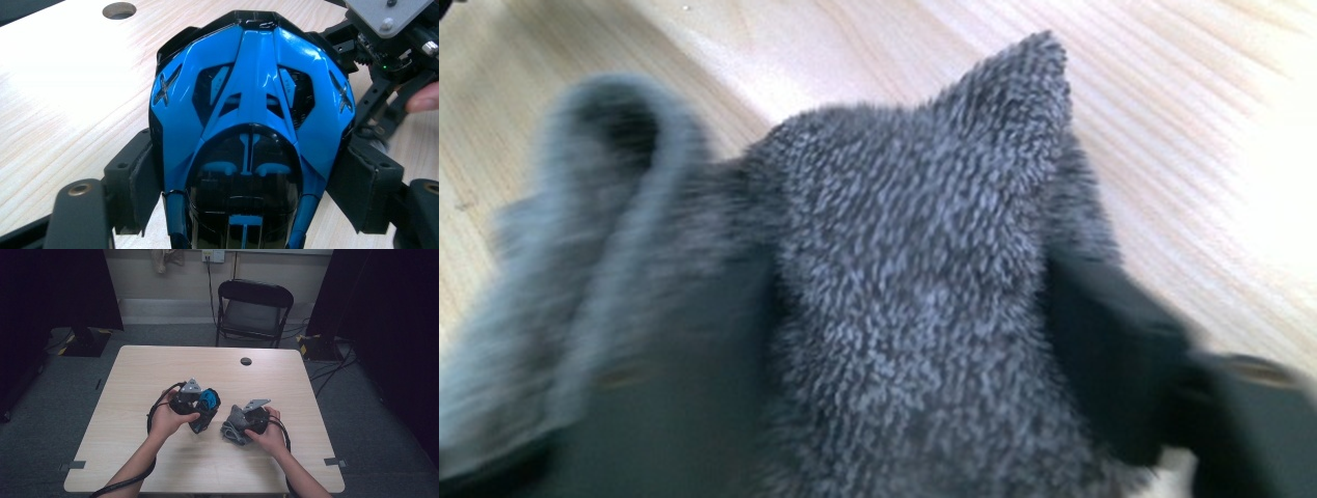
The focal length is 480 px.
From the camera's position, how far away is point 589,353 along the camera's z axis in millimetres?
93

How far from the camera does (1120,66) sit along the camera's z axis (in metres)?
0.148

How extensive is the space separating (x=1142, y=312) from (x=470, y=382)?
0.387 feet

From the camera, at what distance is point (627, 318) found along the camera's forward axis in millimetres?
96

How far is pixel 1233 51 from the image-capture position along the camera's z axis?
152 mm

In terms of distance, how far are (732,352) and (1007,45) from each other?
0.425 feet

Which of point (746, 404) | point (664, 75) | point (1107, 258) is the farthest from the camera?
point (664, 75)

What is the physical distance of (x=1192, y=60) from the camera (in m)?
0.150

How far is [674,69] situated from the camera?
14.4 centimetres

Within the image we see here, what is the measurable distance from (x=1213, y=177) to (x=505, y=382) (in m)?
0.176

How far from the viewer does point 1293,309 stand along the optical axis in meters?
0.118

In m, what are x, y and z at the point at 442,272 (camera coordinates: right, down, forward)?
(-0.108, 0.006, 0.116)

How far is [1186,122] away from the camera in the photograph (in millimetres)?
140

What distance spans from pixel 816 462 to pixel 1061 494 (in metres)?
0.040

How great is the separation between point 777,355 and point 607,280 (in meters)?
0.044

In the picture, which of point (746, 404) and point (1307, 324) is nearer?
point (746, 404)

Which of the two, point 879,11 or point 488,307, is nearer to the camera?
point 488,307

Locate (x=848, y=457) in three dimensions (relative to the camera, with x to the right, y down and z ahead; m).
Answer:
(-0.005, 0.034, 0.078)

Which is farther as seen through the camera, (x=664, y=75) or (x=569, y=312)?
(x=664, y=75)

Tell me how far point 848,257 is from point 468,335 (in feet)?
0.259

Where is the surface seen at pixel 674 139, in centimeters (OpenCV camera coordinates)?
(-5.0, -2.7, 11.8)

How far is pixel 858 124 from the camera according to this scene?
0.321 feet

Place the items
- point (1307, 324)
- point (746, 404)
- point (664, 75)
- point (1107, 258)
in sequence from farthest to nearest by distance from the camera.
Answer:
point (664, 75) > point (1307, 324) > point (1107, 258) > point (746, 404)
